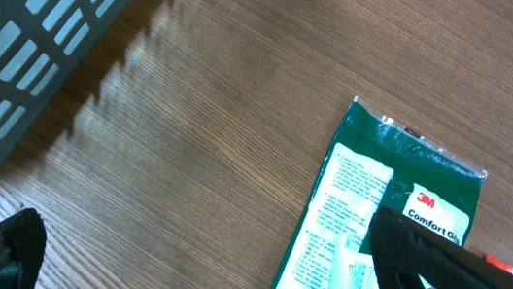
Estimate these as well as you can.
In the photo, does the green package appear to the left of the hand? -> No
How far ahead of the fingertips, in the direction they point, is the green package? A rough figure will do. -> Approximately 0.15 meters
